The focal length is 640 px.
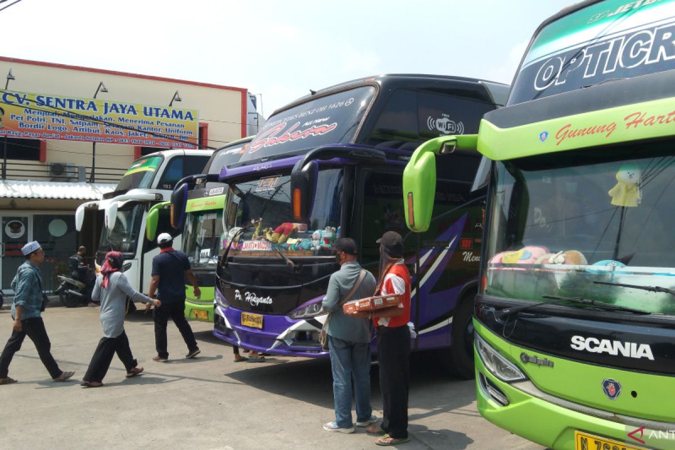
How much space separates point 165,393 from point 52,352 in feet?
12.7

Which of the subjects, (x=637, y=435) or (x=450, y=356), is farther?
(x=450, y=356)

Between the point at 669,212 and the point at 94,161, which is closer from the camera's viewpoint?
the point at 669,212

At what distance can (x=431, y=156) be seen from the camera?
15.6ft

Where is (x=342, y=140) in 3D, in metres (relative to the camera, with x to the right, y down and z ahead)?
(0.05, -0.95, 7.21)

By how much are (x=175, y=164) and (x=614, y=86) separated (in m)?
12.7

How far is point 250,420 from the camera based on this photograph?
646 cm

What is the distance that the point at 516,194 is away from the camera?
472 centimetres

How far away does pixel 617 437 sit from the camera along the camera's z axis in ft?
11.8

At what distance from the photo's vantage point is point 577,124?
167 inches

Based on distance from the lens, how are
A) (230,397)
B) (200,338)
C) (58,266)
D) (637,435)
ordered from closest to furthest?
(637,435), (230,397), (200,338), (58,266)

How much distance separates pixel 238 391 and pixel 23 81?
17.8 meters

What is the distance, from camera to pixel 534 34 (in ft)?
18.4

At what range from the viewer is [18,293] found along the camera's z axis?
8.13m

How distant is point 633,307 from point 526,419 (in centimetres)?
102

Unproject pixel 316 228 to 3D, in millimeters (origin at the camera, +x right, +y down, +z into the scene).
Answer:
(-231, 34, 7027)

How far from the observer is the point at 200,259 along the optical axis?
12.0 metres

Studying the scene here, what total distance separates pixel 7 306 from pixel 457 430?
1574 cm

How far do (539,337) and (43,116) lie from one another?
20.5 metres

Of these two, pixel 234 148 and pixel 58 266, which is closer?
pixel 234 148

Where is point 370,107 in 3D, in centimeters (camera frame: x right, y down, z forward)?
(38, -134, 730)

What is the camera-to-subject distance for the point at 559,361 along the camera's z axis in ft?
13.0

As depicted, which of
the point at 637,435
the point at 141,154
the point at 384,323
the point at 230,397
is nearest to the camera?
the point at 637,435
